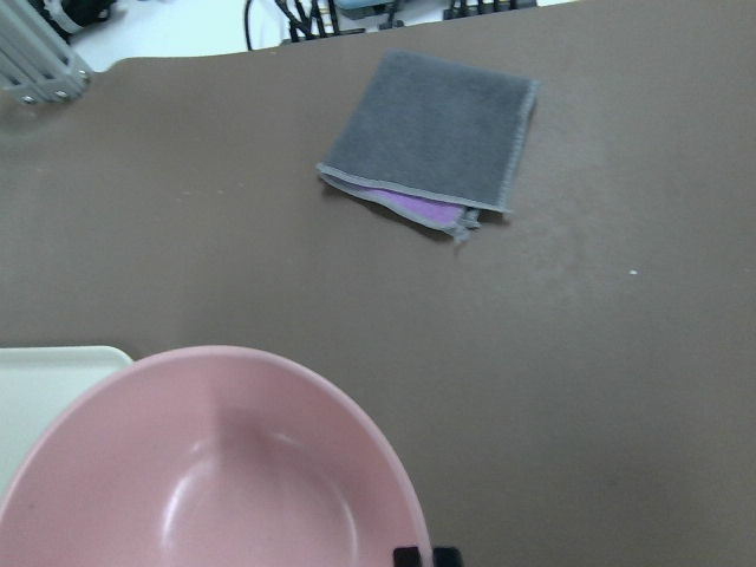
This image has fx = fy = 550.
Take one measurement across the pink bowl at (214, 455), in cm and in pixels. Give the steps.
True size ≈ 12.5 cm
Edge pixels: (28, 456), (396, 456)
Apparent size = 396 − 28 = 368 px
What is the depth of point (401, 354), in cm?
33.8
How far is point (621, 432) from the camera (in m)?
0.297
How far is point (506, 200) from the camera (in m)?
0.361
